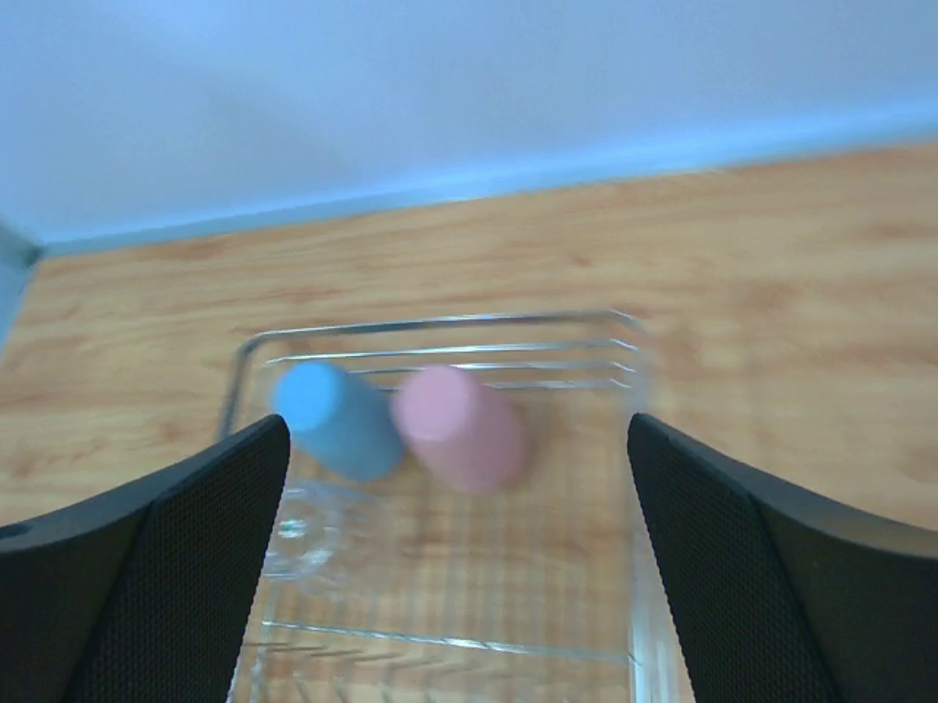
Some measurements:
### What is the distance that the fingertips are from the blue cup seen at (x=337, y=416)? Roughly is fine.
0.26 m away.

### From the wrist camera, does the dish rack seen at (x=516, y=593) show up left or right of the gripper?
Right, no doubt.

### gap between jaw tips and the pink cup seen at (x=458, y=423)? Roughly is fine.
roughly 0.21 m

### Along the line the hand is pointing, how far ahead of the fingertips does the dish rack lie? Roughly is fine.
0.05 m ahead.

